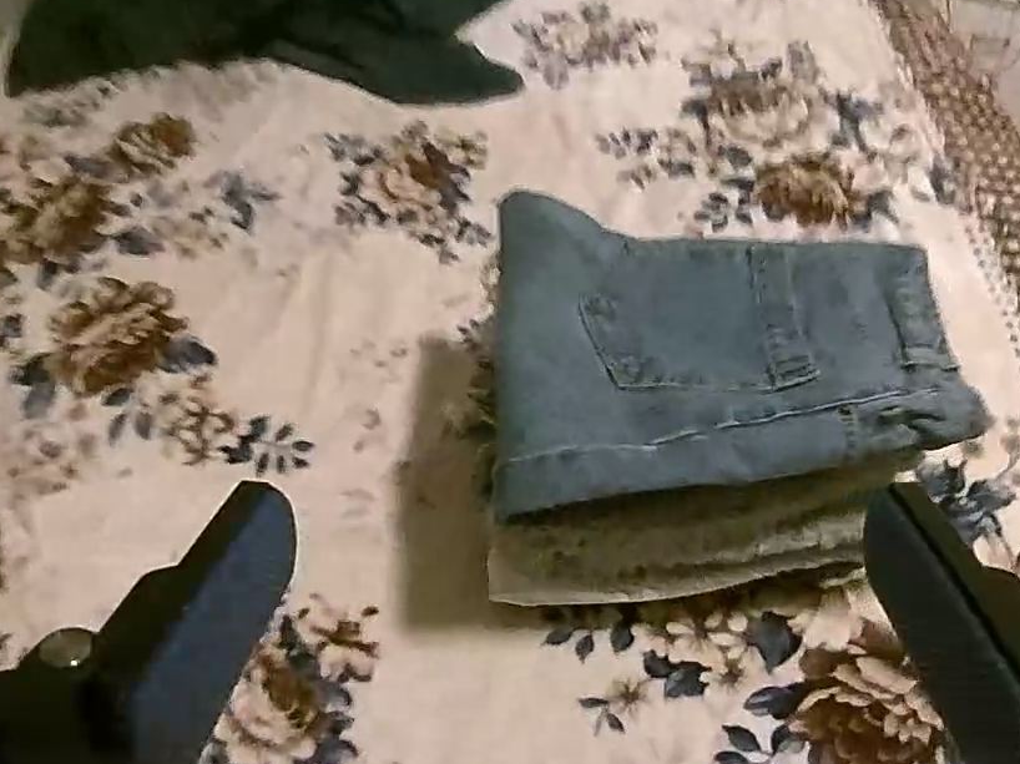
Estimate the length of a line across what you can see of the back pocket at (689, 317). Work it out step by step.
True size ≈ 14.1 cm
Endpoints: (582, 317), (798, 317)
Apparent size = 798 − 582 = 216 px
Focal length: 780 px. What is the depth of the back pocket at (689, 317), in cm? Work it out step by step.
Depth = focal length × true size / apparent size = 780 × 14.1 / 216 = 50.9 cm
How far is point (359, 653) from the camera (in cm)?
52.9
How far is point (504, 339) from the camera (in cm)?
47.1
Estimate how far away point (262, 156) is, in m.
0.892
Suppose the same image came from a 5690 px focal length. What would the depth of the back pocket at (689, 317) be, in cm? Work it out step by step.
Depth = focal length × true size / apparent size = 5690 × 14.1 / 216 = 371.4 cm
